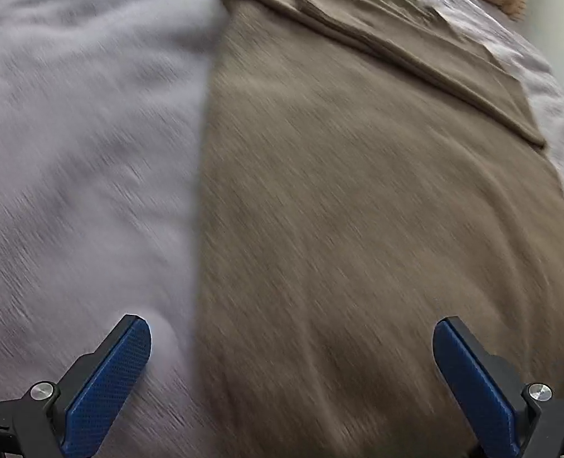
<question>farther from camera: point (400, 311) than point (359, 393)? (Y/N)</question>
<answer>Y</answer>
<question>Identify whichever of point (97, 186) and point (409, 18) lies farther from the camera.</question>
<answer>point (409, 18)</answer>
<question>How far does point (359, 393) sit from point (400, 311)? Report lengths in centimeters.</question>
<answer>around 4.4 cm</answer>
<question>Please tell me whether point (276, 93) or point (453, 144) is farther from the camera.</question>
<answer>point (453, 144)</answer>
